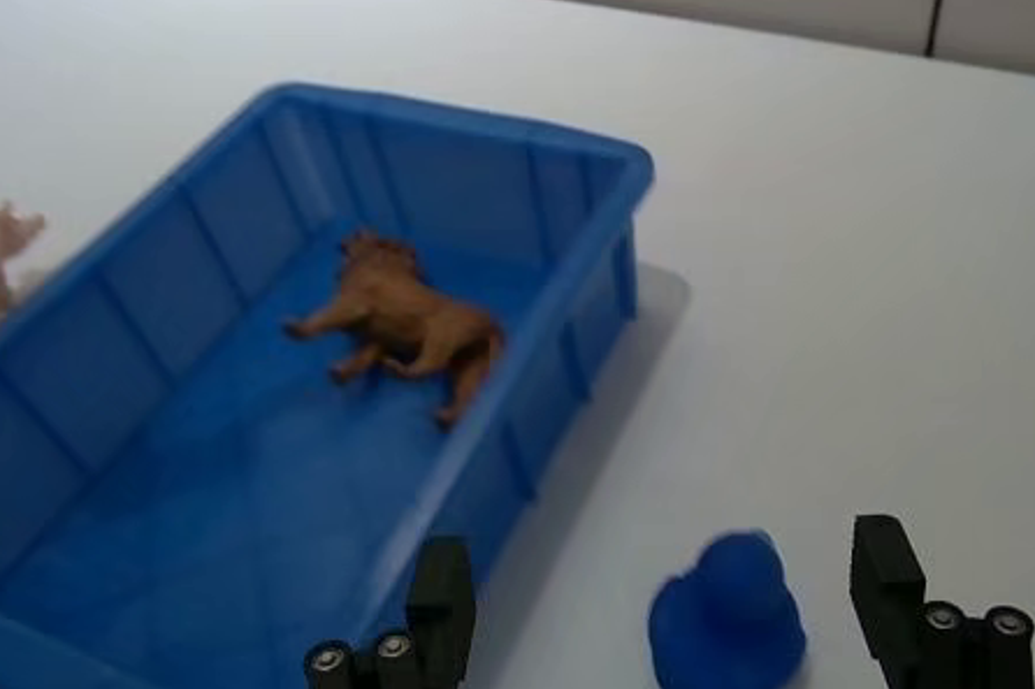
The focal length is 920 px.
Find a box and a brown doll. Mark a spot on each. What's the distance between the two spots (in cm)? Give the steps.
Box: pixel (200, 534), depth ≈ 32.3 cm
Brown doll: pixel (402, 316), depth ≈ 35.4 cm
Gap across the image ≈ 10.1 cm
Depth gap = 35.4 - 32.3 = 3.1 cm
Straight-line distance = √(gap across the image² + depth gap²) = √(10.1² + 3.1²) = 10.6 cm
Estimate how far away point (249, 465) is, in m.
0.342
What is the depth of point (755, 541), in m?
0.260
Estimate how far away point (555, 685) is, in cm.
28.0
